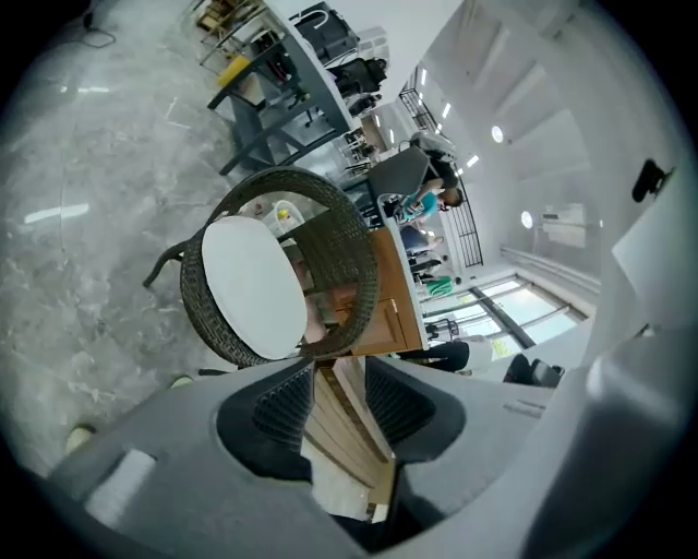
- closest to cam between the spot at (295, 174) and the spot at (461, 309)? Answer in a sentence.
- That would be the spot at (295, 174).
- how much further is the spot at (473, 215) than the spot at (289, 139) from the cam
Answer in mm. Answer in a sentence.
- My estimate is 4013 millimetres.
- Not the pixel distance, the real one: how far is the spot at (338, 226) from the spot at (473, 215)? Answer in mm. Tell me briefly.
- Looks like 6464 millimetres.
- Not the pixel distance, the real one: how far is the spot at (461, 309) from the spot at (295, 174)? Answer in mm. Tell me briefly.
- Somewhere around 5123 millimetres.
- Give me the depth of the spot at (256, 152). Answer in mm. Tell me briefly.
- 803 millimetres from the camera.
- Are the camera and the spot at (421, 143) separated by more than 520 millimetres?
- Yes
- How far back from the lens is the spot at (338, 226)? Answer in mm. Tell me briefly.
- 576 millimetres.
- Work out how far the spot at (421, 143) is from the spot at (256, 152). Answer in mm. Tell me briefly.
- About 1235 millimetres apart.
